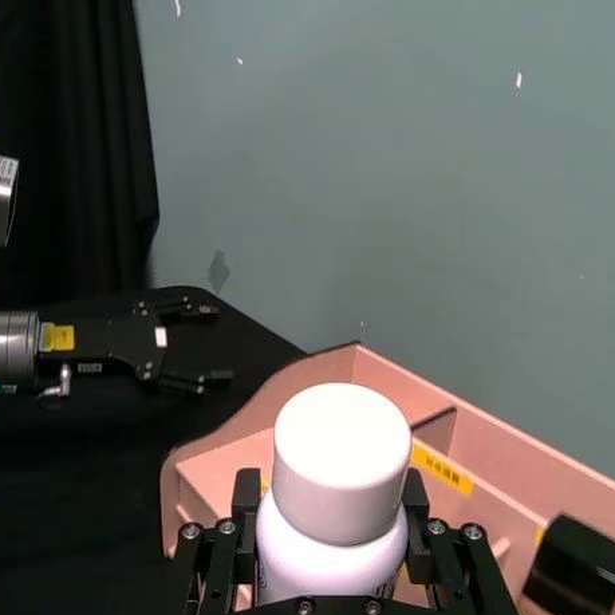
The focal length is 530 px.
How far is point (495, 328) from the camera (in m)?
0.516
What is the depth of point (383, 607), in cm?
10.4
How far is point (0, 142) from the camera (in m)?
0.906
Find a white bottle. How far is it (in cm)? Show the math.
Location: (331, 525)
Edge pixels: (269, 492), (401, 497)
Size in pixels = √((401 - 269)² + (497 - 492)²) = 132 px
Physical size ≈ 3.3 cm
Distance = focal length × physical size / size in pixels = 530 × 3.3 / 132 = 13.2 cm
